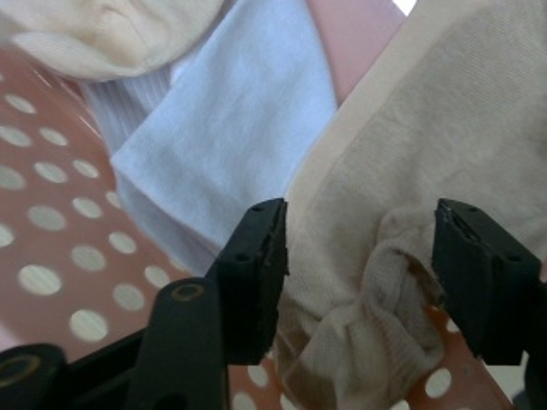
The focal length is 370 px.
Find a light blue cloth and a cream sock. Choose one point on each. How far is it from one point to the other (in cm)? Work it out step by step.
Light blue cloth: at (224, 128), depth ≈ 12.2 cm
Cream sock: at (103, 29), depth ≈ 12.1 cm
Gap across the image ≈ 5.1 cm
Depth gap = 12.2 - 12.1 = 0.1 cm
Total distance = √(gap across the image² + depth gap²) = √(5.1² + 0.1²) = 5.1 cm
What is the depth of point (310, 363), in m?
0.12
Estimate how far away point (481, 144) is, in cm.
12.7
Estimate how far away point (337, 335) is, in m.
0.12
